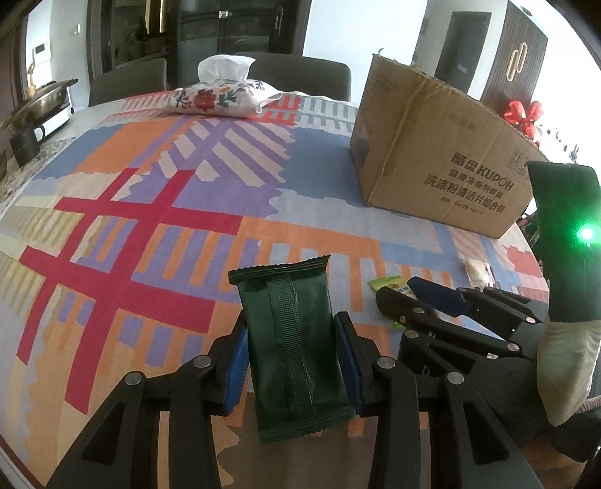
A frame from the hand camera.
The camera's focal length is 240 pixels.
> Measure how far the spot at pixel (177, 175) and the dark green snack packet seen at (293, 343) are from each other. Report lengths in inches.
9.3 inches
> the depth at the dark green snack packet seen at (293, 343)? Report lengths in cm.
10.2 centimetres
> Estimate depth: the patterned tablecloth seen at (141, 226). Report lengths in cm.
18.8 centimetres
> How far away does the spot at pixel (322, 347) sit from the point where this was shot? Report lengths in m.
0.105 metres
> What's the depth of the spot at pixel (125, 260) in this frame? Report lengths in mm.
162 millimetres
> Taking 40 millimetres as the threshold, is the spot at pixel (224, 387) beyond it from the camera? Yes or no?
yes
